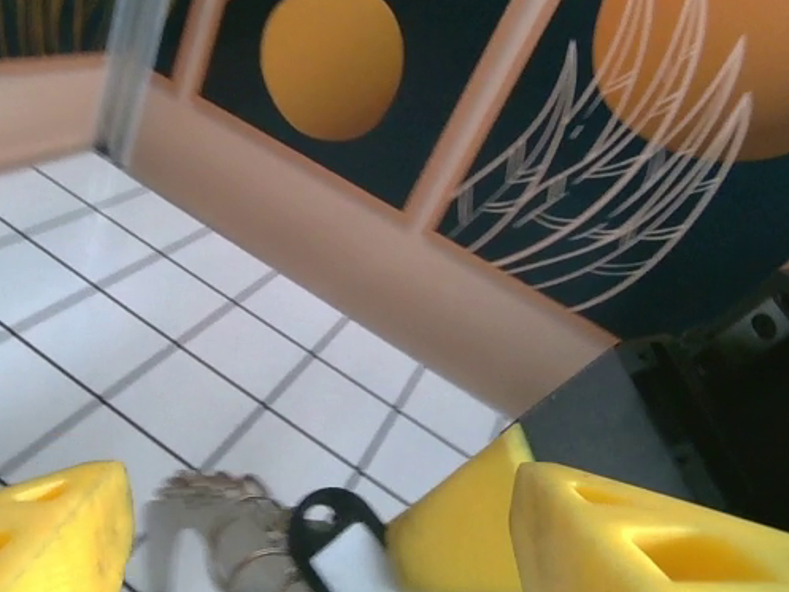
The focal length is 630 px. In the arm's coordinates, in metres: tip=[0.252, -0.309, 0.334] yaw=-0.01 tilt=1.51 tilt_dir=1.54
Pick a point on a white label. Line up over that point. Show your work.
White label: at (356, 576)
Going straight down, the gripper lands: below the image
Gap right in the image ≈ 0.026 m
Gap up in the image ≈ 0.020 m
Image right, in the arm's axes = (cos(yaw), sin(yaw)) = (cos(-0.01), sin(-0.01)) = (1.000, -0.010)
Image up, in the arm's axes = (-sin(yaw), cos(yaw)) = (0.010, 1.000)
Move = gap right * image right + gap up * image up = 0.026 * (1.000, -0.010) + 0.020 * (0.010, 1.000) = (0.026, 0.020) m
Target = tip + move = (0.252, -0.309) + (0.026, 0.020) = (0.278, -0.289) m
Distance to move = sqrt(0.026^2 + 0.020^2) = 0.033 m
Lined up to begin with (within 0.02 m)? 0.033 >= 0.02, so no
